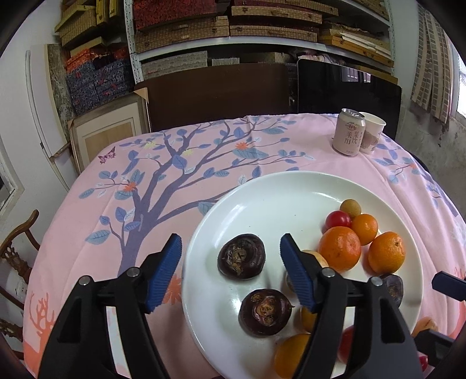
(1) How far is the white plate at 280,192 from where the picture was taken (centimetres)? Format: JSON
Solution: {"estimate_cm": 22.1}
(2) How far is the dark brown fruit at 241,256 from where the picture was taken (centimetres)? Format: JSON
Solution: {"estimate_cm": 15.2}
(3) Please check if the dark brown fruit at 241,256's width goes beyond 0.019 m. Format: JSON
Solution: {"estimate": true}
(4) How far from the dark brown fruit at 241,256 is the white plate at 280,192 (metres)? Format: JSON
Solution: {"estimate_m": 0.103}
